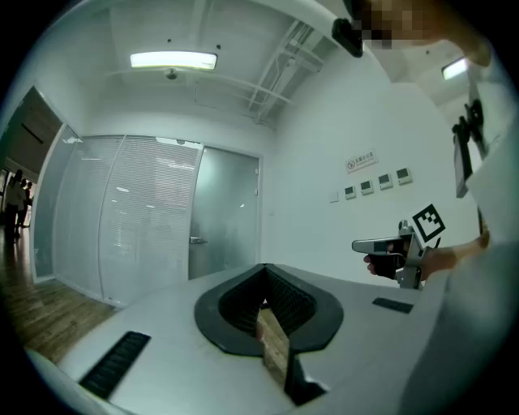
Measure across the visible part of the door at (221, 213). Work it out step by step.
Real span ≈ 87.9 cm
Opposite edges: (191, 212), (258, 216)
Span in pixels = √((258 - 191)² + (216 - 212)²) = 67 px
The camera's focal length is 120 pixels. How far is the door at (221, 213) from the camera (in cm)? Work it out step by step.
Distance from the camera = focal length × real span / span in pixels = 120 × 87.9 / 67 = 157.4 cm
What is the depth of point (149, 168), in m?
1.165
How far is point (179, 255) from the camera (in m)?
1.196
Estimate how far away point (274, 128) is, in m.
2.208
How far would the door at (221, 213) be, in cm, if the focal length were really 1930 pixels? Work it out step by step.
Distance from the camera = focal length × real span / span in pixels = 1930 × 87.9 / 67 = 2532.0 cm
